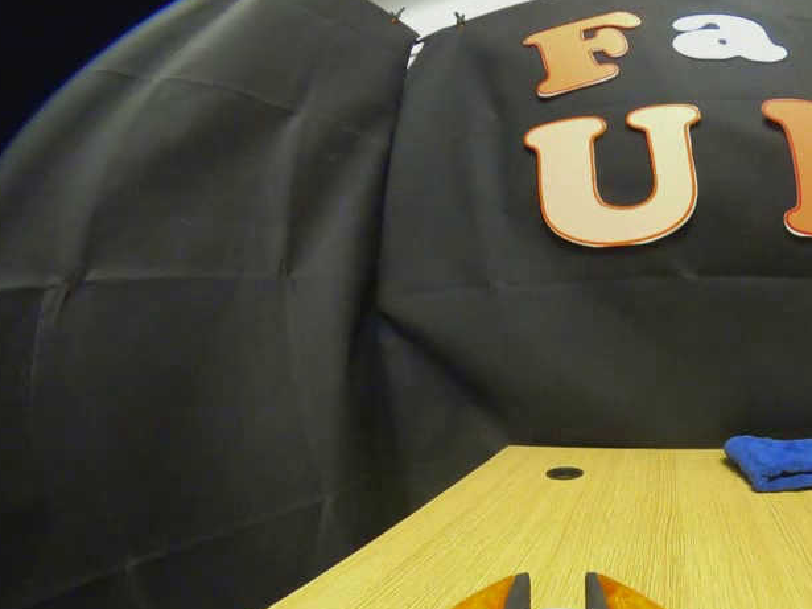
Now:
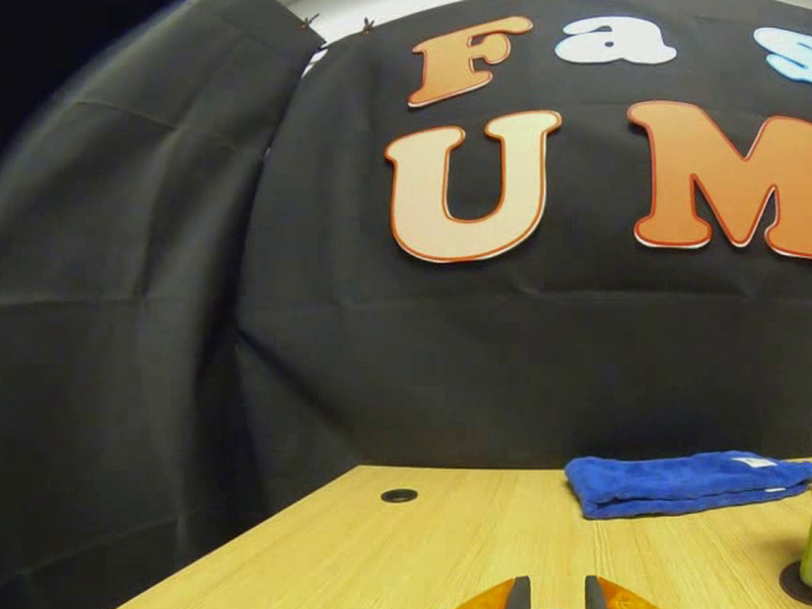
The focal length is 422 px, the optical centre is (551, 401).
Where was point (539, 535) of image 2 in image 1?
[717, 508]
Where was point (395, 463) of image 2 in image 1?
[546, 442]
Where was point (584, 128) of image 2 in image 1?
[721, 122]
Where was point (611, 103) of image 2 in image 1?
[741, 99]
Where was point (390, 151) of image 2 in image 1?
[529, 139]
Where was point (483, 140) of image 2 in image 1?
[626, 131]
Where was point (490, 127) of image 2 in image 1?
[631, 118]
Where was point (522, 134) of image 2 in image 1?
[665, 125]
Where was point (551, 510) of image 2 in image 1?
[719, 485]
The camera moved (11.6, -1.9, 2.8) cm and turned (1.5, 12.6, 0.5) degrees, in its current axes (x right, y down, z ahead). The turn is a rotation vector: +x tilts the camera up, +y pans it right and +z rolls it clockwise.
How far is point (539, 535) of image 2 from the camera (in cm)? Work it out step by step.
Match in image 1: (717, 508)
Lens distortion: too large to triangulate
Depth by eye ≈ 48.6 cm
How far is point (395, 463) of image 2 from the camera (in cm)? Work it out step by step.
Match in image 1: (546, 442)
Lens distortion: too large to triangulate
Depth by eye ≈ 74.8 cm
